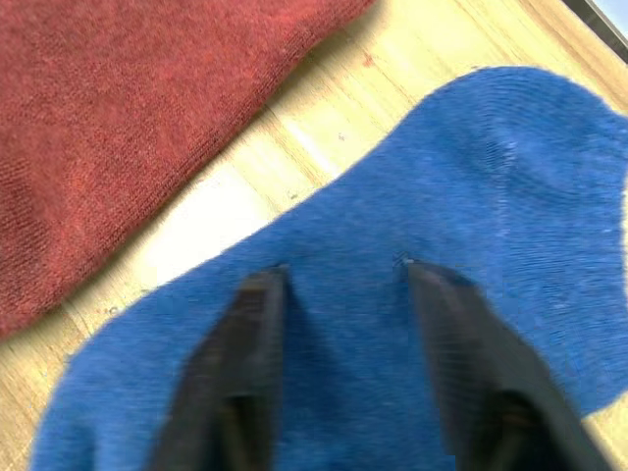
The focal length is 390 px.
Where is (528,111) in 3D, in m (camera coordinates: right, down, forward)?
(0.069, -0.039, 0.122)

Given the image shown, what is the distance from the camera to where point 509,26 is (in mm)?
142

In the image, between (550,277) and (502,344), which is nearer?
(502,344)

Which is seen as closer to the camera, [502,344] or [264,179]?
[502,344]

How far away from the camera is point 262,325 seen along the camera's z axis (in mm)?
73

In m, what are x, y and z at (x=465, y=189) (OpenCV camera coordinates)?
(0.046, -0.013, 0.117)

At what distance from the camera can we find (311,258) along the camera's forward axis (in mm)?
102

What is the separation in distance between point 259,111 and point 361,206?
0.165ft

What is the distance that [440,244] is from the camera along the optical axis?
0.344 ft

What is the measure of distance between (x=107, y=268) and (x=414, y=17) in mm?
138

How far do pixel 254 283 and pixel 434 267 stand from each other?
0.045 metres

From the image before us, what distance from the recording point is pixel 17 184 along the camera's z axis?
0.111 metres

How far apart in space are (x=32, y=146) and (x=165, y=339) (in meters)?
0.073

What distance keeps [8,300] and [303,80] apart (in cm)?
11.4

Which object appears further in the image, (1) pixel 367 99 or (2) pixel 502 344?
(1) pixel 367 99

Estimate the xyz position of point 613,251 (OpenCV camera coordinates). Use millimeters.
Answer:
(94, 6, 118)

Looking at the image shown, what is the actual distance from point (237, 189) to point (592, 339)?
0.117m

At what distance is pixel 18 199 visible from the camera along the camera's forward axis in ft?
0.363

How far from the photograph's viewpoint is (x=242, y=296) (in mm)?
82

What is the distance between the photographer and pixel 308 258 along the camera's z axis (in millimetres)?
102

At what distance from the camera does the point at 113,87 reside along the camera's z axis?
119 mm
